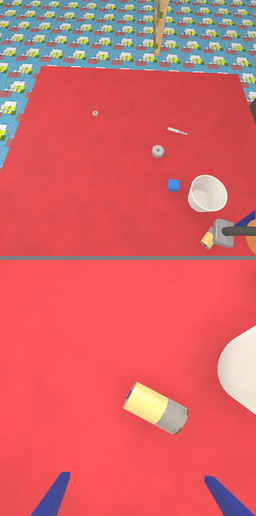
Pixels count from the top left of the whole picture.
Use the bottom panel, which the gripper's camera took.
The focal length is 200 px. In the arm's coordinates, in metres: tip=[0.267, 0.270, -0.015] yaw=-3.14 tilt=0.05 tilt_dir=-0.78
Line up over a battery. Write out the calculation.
Battery: pixel (156, 408)
Going straight down, the gripper lands at: (132, 430)
Offset right in the picture ≈ 0.017 m
Offset up in the picture ≈ 0.029 m
Picture right, in the arm's axes = (cos(yaw), sin(yaw)) = (cos(-3.14), sin(-3.14)) = (-1.000, -0.002)
Picture up, in the arm's axes = (-sin(yaw), cos(yaw)) = (0.002, -1.000)
Move = offset right × picture right + offset up × picture up = 0.017 × (-1.000, -0.002) + 0.029 × (0.002, -1.000) = (-0.017, -0.029) m
Goal = tip + move = (0.267, 0.270) + (-0.017, -0.029) = (0.250, 0.241) m
Distance to move = √((-0.017)² + (-0.029)²) = 0.034 m
Already lined up (within 0.02 m)? 0.034 ≥ 0.02, so no
